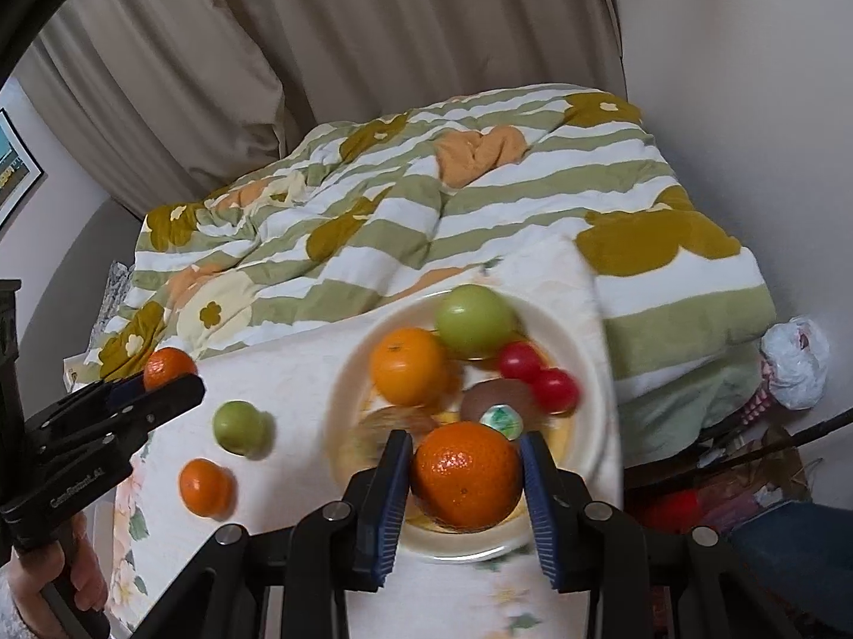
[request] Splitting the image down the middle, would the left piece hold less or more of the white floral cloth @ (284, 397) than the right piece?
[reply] more
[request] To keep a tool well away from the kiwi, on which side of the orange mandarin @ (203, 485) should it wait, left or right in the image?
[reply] left
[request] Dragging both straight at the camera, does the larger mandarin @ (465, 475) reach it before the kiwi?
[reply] yes
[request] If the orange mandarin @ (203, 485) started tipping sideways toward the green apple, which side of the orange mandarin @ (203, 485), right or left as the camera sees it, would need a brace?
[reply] right
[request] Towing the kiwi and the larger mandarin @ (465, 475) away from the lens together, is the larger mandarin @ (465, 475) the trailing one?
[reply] yes
